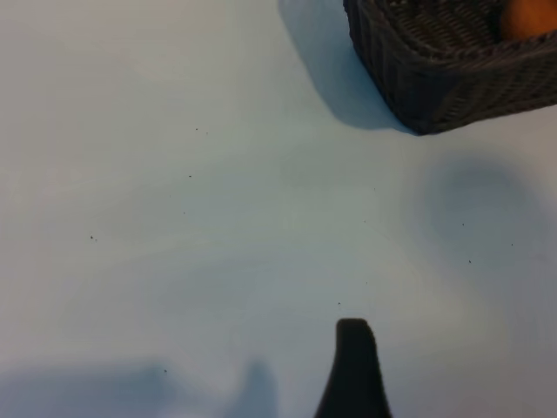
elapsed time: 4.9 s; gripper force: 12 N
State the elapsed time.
4.9 s

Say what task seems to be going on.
possibly picking from or placing into a container

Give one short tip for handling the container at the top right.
Grip it gently by the rim and keep it level so nothing rolls out.

I'd like to know the distance between the orange at <528, 17> and the basket at <452, 83>. Use centimeters.
11.5 centimeters.

How far does the camera sit from the orange at <528, 17>? Use centimeters.
30.2 centimeters.

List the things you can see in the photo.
dark woven basket, orange round object, pale tabletop, black gripper finger

which is nearer, the spot at <89, 17> or the basket at <452, 83>
The basket at <452, 83>.

